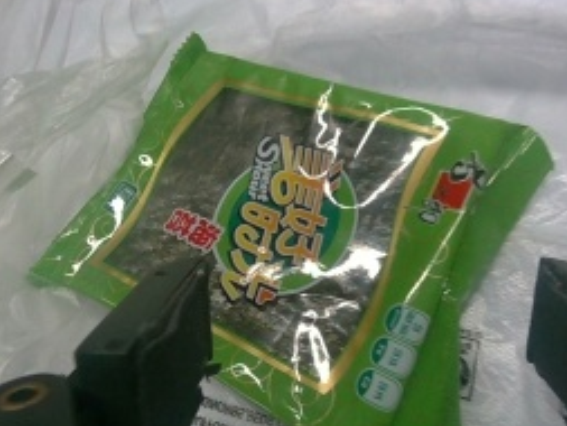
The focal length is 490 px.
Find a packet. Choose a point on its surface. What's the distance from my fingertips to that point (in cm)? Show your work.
Where the fingertips would meet: at (366, 299), depth ≈ 11.2 cm
Packet: at (348, 191), depth ≈ 15.4 cm
Ahead = object depth − fingertip depth = 15.4 − 11.2 = 4.2 cm
Right of the fingertips ≈ -0.2 cm
Down from the fingertips ≈ -3.1 cm
Total distance = √(ahead² + right² + down²) = √(4.2² + (-0.2)² + (-3.1)²) = 5.2 cm
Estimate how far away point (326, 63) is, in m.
0.193
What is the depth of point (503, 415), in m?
0.138
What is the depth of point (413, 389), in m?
0.130
